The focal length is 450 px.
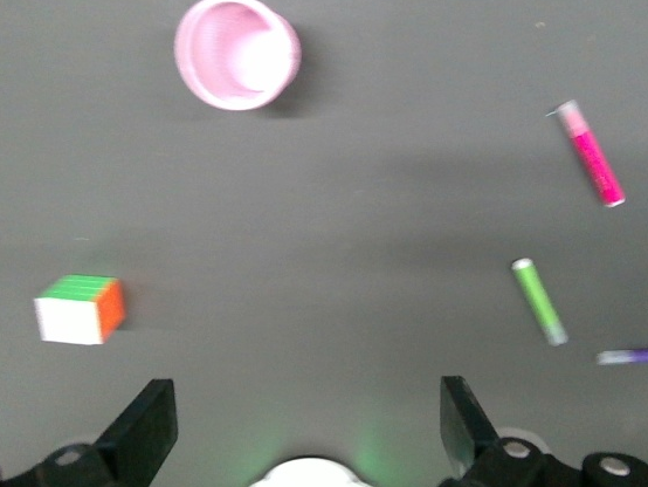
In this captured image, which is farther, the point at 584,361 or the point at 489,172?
the point at 584,361

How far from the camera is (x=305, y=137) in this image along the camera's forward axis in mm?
490

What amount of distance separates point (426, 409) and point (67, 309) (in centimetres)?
47.4

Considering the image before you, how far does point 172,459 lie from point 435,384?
41.3 centimetres

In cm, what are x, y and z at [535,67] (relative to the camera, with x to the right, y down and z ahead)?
(21.4, -17.8, 44.6)

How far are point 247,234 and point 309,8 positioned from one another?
253mm

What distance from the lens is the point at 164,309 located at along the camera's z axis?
0.59 m

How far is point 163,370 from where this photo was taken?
2.063ft

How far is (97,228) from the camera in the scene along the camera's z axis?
0.55 m

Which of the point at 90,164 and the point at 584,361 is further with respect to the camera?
the point at 584,361

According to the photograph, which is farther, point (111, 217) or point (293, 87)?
point (111, 217)

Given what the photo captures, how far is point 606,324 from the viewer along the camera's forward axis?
0.56 m

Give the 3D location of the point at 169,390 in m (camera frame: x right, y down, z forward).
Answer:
(-0.050, 0.048, 0.149)

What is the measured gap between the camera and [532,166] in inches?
19.15

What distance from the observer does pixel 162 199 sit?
529mm

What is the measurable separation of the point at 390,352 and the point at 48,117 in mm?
488

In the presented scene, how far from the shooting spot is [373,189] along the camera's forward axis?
1.665 ft

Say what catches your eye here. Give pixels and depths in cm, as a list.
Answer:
- pink cup [239,50]: 44.8 cm
- colour cube [81,309]: 53.0 cm
